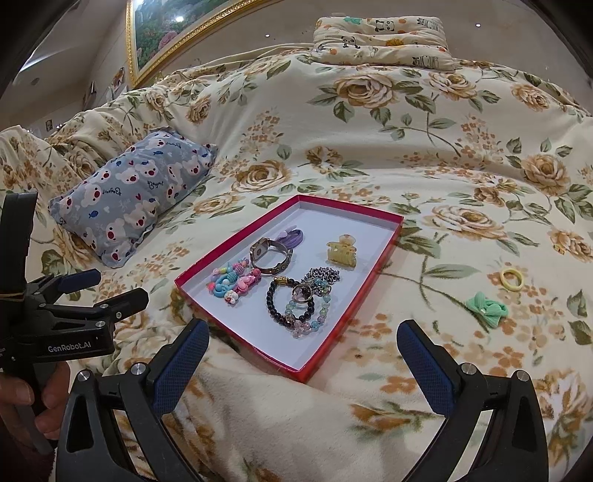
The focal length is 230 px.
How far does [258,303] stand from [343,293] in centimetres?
9.6

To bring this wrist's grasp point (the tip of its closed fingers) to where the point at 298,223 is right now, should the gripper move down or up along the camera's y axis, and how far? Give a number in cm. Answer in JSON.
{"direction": "up", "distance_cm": 9.0}

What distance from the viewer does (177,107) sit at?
25.90 inches

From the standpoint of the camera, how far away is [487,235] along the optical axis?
0.265m

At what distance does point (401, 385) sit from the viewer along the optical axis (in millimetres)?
142

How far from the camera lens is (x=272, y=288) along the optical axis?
0.260m

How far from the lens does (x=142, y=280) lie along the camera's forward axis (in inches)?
14.48

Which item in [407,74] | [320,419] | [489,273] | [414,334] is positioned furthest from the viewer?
[407,74]

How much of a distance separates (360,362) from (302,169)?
51.2 centimetres

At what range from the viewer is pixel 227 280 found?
27.7 centimetres

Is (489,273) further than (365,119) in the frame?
No

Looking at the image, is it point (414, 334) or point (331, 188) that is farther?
point (331, 188)

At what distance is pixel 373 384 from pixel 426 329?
0.073 meters

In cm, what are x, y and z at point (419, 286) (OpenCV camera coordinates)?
(13.4, 3.6, 23.0)

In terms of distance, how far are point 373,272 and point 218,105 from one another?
73.8 centimetres

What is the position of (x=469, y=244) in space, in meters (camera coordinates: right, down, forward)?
(0.242, -0.014, 0.261)

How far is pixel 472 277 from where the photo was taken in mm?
217

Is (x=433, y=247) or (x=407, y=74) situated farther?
(x=407, y=74)

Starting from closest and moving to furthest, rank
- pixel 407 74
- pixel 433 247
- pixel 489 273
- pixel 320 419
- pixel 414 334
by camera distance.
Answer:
pixel 414 334, pixel 320 419, pixel 489 273, pixel 433 247, pixel 407 74

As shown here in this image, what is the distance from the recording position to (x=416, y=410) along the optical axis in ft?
0.388

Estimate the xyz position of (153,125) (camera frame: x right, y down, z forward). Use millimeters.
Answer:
(-558, -492, 629)

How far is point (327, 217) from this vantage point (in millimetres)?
383

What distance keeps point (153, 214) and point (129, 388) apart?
61.8 centimetres

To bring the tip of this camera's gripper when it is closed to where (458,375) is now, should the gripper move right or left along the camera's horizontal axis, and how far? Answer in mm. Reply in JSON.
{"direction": "right", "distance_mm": 58}

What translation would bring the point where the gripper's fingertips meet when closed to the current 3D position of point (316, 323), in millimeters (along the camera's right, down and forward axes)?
(15, 30, 84)

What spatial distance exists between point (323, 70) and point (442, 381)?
0.686 metres

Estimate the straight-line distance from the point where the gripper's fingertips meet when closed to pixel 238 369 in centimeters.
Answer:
8.9
